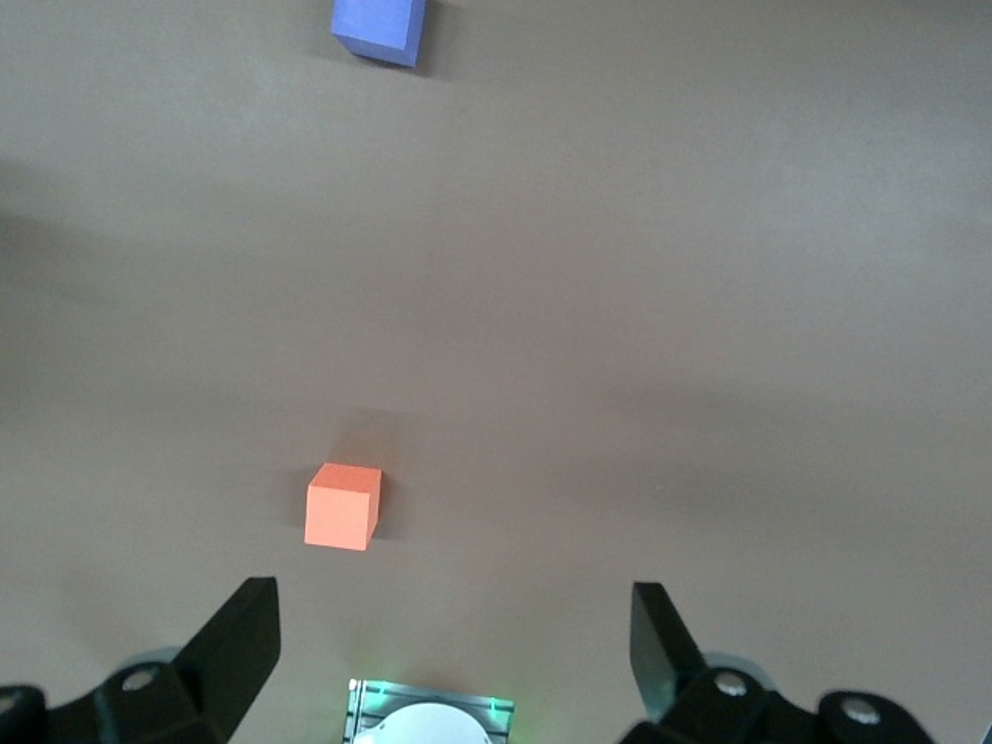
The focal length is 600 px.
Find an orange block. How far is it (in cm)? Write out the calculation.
Pixel: (343, 495)
Edge pixels: (338, 546), (346, 466)
Size in the image = sqrt((346 - 338)**2 + (546 - 466)**2) = 80 px
Physical size ~ 8.0 cm
Depth = focal length * physical size / size in the image = 600 * 8.0 / 80 = 60.0 cm
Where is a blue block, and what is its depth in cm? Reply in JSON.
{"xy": [380, 30], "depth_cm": 47.4}
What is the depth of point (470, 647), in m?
0.690
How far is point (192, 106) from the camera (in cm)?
54.0
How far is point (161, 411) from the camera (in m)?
0.615
